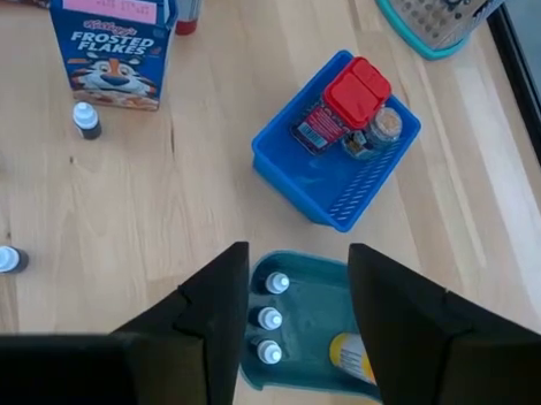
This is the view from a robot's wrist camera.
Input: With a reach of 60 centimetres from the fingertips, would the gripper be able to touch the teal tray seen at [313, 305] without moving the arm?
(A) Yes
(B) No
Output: A
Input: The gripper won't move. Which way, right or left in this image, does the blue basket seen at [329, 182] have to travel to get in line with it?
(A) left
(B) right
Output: A
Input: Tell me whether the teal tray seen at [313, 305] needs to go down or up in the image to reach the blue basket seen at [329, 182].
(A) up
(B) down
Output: A
